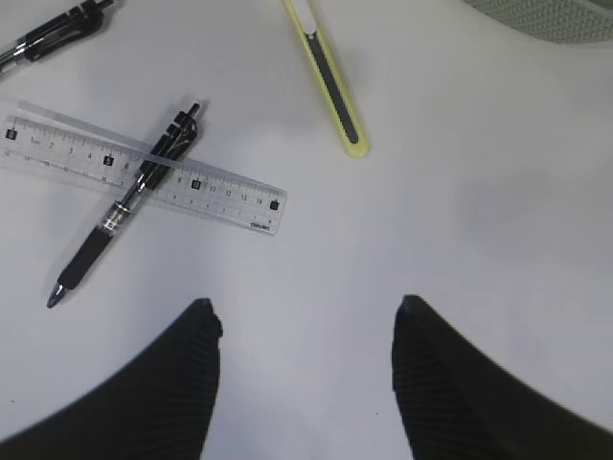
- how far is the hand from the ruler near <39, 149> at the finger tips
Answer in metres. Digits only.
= 0.212
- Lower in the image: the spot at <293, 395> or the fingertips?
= The spot at <293, 395>
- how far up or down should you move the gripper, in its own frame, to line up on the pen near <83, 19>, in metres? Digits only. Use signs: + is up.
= 0.061
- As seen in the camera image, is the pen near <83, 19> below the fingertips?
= No
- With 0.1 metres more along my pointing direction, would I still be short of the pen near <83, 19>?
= Yes
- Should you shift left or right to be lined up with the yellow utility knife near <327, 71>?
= right
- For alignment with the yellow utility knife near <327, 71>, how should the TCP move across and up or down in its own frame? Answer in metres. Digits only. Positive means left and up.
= [-0.018, 0.032]
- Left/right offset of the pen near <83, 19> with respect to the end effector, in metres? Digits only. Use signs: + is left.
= 0.120
